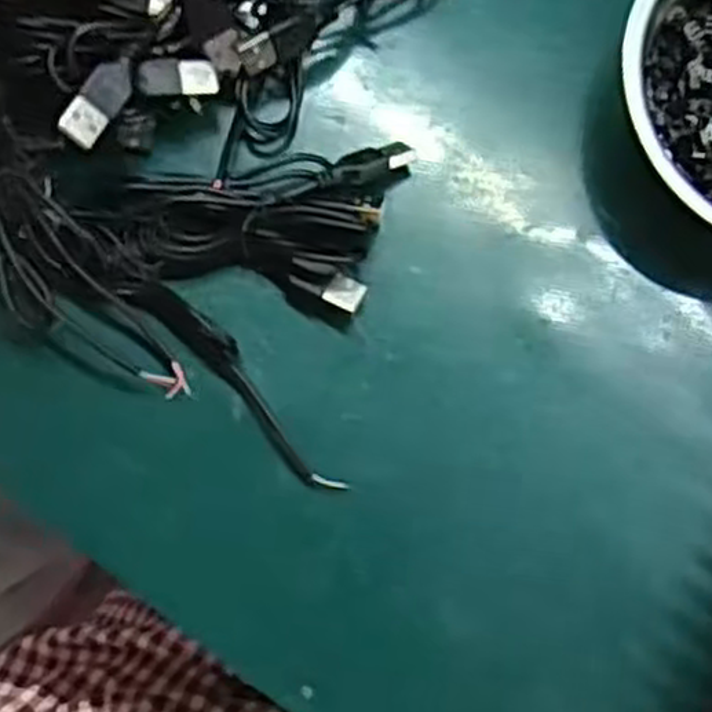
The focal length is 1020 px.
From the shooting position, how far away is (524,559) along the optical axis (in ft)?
1.174

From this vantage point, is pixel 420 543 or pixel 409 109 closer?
pixel 420 543

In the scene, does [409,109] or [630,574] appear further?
[409,109]

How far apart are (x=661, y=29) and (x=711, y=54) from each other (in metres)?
0.024

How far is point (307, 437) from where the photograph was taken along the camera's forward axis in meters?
0.367

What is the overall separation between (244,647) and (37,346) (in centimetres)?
12.6

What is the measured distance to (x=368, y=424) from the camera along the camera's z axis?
1.217ft

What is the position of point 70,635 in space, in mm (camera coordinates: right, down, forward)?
(-138, 136, 501)

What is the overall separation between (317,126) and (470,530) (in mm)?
162

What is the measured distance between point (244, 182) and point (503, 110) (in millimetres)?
106

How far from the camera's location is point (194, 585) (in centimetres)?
35.1

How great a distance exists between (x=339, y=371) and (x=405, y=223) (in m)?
0.062

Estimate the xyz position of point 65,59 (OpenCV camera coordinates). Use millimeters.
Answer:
(-95, -97, 352)

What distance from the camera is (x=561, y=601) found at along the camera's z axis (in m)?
0.357

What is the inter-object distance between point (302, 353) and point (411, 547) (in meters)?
0.081

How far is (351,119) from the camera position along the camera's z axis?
39.6 centimetres

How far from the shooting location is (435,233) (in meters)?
0.387

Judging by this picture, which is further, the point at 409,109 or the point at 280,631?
the point at 409,109

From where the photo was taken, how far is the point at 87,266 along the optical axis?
1.190 ft

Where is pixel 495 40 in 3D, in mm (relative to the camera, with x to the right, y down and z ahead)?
(55, -123, 404)

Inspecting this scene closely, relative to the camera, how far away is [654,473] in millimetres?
367
